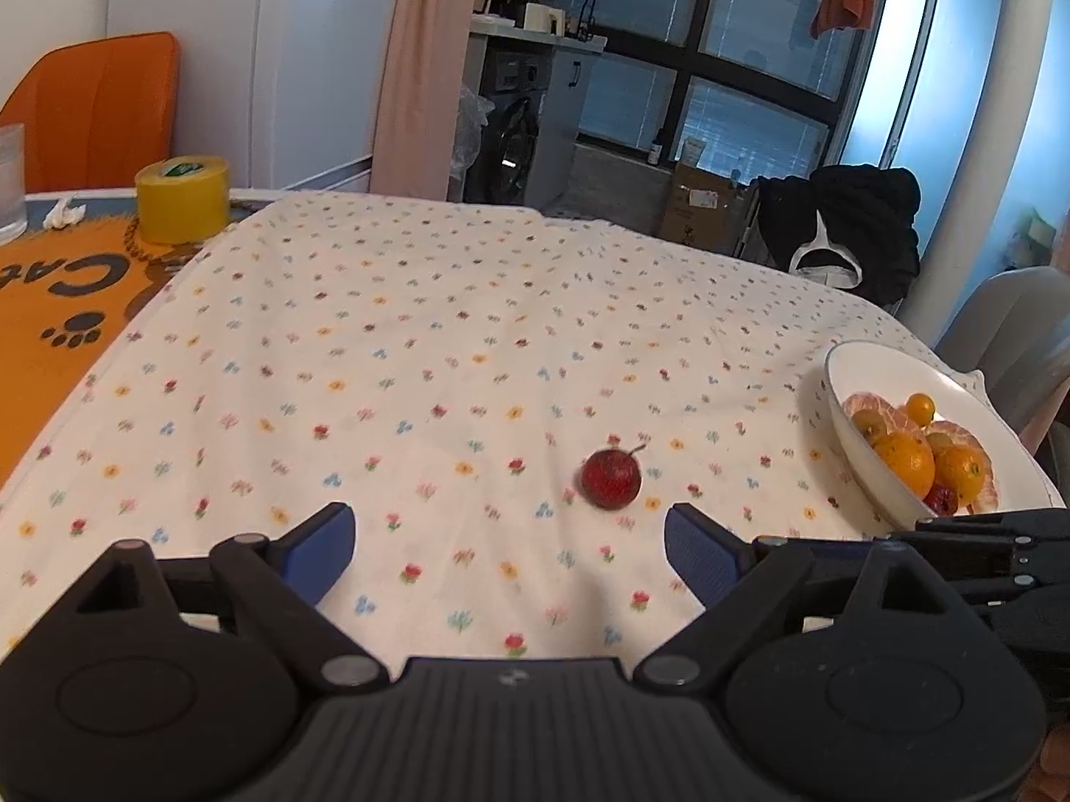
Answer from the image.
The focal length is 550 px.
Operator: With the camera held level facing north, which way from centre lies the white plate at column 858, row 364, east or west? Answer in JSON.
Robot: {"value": "east"}
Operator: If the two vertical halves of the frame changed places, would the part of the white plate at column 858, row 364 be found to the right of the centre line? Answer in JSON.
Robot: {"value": "no"}
